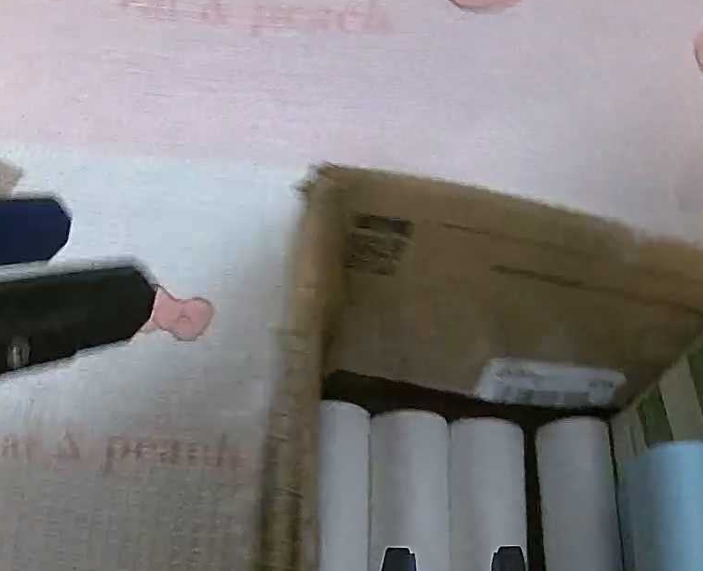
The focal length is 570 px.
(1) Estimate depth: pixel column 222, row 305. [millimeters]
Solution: 369 millimeters.
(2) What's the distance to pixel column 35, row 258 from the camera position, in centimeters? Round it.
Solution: 14 centimeters.
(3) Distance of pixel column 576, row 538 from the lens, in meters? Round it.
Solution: 0.25 meters.
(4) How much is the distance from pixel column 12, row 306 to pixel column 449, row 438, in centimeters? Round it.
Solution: 24 centimeters.
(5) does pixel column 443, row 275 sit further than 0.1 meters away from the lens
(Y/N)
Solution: Y.
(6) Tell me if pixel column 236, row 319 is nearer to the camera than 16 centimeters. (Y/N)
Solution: N.
